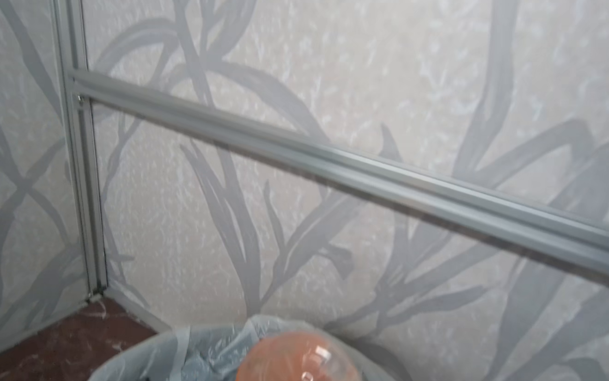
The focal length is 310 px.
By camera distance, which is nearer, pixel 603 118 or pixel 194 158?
pixel 603 118

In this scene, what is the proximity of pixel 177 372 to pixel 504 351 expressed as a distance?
0.325 m

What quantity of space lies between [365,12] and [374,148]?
0.122 meters

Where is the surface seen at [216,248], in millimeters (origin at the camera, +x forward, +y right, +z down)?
(486, -142, 89)

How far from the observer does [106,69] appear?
504 mm

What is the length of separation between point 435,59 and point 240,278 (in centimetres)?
36.6

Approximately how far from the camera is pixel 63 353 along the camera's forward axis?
469 mm

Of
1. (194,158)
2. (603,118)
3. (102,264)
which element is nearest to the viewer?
(603,118)

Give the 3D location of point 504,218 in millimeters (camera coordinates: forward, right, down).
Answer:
(276, 168, 24)

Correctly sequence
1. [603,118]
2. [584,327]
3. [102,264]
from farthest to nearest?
[102,264]
[584,327]
[603,118]

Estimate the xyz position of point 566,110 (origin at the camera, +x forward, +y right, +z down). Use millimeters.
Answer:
(273, 208, -58)

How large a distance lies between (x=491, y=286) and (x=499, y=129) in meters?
0.145

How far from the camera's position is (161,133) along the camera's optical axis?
19.07 inches

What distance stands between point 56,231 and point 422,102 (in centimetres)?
65.2

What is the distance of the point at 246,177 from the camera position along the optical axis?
43.1cm

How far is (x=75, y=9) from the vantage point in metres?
0.490

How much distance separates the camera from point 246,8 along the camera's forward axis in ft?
1.242

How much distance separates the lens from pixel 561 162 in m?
0.280

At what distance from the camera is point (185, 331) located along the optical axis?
9.18 inches

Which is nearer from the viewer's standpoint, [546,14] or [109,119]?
[546,14]

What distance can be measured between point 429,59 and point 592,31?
11.0cm

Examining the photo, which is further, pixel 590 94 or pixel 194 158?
pixel 194 158

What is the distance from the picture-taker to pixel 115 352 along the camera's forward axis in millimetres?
491
